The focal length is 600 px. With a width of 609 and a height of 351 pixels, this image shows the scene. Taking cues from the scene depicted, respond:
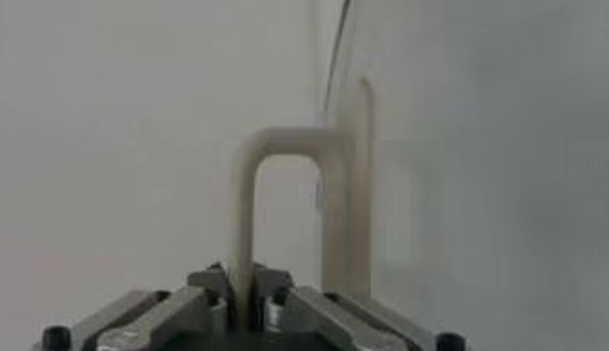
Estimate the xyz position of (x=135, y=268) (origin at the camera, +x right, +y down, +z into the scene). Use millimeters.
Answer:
(-154, 84, 532)

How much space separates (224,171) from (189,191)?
0.04 meters

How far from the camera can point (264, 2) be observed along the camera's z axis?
1.729 feet

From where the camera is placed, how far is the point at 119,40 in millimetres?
505

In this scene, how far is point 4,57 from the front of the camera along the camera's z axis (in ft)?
1.59

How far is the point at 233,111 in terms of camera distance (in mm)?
533

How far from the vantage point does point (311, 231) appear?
56.0cm

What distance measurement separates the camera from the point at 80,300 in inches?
20.68

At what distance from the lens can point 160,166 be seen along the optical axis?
526 millimetres

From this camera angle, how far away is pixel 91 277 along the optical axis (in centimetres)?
52.5

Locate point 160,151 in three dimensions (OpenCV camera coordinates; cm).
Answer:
(-12.9, -2.1, 52.4)

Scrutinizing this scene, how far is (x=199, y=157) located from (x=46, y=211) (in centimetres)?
14.5

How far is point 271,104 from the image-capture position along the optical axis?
1.770ft

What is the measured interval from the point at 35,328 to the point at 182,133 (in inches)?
8.67

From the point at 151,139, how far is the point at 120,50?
0.08 m

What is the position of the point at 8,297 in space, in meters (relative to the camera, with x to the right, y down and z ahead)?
(-0.266, 0.110, 0.511)

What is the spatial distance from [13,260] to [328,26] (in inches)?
13.71
